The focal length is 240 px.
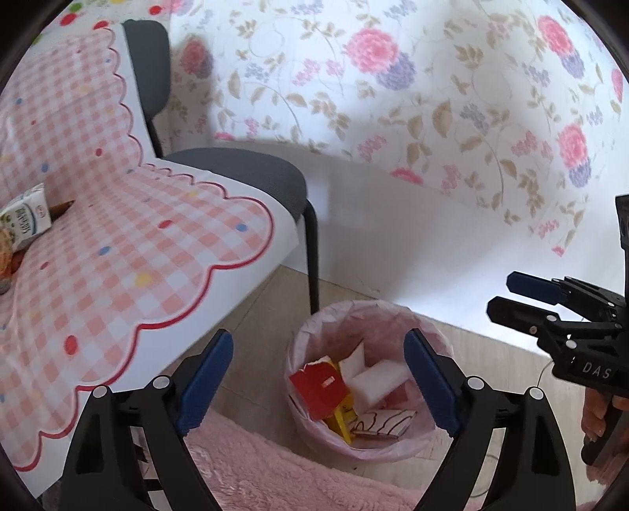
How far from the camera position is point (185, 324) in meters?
0.154

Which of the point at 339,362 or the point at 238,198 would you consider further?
the point at 339,362

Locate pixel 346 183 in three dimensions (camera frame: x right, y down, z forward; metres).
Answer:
(0.072, -0.203, 0.556)

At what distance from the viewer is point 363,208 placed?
584 millimetres

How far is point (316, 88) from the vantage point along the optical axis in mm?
422

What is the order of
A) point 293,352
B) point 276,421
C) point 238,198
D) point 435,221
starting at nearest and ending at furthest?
point 238,198
point 293,352
point 276,421
point 435,221

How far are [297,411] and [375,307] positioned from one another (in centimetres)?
21.8

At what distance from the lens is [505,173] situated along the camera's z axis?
1.248 ft

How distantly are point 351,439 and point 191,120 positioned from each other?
35.92 inches

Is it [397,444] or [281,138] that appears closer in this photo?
[397,444]

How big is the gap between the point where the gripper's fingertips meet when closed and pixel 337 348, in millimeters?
321

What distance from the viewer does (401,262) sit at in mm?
645

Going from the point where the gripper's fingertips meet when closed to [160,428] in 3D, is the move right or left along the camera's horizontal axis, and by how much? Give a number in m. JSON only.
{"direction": "left", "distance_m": 0.043}

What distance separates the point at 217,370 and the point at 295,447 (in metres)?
0.497

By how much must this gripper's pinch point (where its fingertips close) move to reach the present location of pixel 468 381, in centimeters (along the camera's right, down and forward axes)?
(5.3, 0.5, -6.4)

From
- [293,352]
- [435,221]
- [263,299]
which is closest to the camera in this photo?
[293,352]

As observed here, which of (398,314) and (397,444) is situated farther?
(398,314)

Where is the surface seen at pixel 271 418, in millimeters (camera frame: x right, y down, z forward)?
(-105, 349, 479)

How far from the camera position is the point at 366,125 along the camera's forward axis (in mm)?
446

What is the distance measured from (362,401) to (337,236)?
0.436m

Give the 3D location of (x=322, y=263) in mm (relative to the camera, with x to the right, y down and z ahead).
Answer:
(16, -14, 762)

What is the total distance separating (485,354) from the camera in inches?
26.31

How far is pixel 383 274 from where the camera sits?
69.6cm

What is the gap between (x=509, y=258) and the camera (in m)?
0.497

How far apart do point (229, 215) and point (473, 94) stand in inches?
19.62

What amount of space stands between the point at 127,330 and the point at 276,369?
1.628ft

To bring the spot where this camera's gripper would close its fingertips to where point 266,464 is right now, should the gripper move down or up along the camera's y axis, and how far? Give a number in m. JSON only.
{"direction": "down", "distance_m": 0.143}
